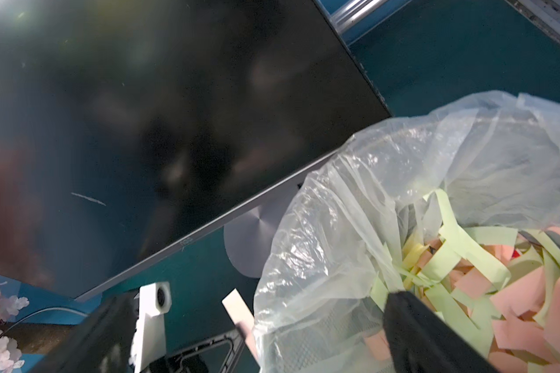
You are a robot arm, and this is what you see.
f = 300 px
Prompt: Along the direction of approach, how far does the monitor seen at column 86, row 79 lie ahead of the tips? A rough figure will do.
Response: 0.18 metres

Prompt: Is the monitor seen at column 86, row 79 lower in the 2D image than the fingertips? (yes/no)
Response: no

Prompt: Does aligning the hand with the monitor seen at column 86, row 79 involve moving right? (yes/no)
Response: no

